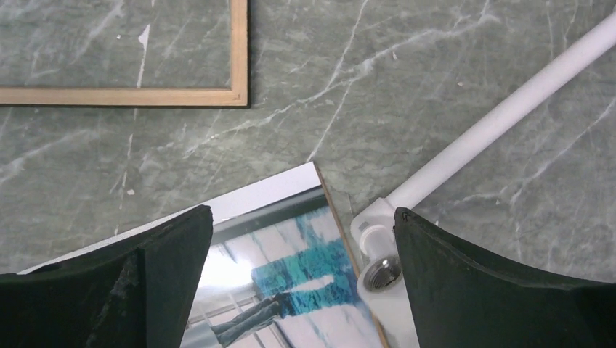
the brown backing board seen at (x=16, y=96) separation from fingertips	337 mm
